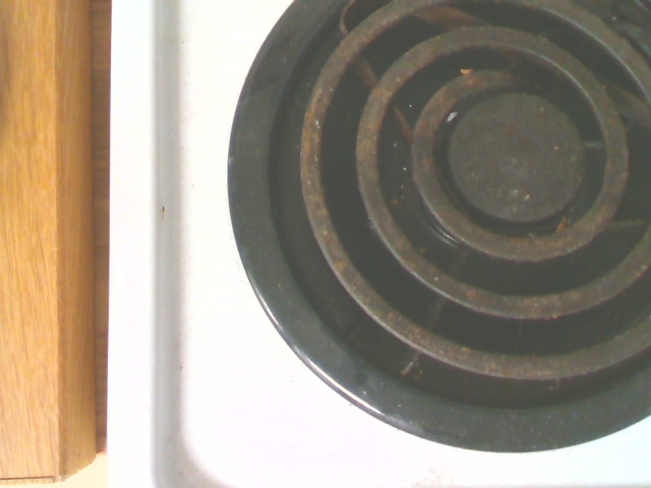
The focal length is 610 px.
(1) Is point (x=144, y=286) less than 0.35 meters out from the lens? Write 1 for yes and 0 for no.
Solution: 1
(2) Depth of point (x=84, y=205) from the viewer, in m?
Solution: 0.204
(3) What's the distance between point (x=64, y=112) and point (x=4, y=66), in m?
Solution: 0.024
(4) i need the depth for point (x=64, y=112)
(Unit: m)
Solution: 0.200
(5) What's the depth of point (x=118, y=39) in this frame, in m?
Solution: 0.197
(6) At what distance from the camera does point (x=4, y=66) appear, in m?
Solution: 0.199
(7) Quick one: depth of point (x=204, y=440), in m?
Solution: 0.193
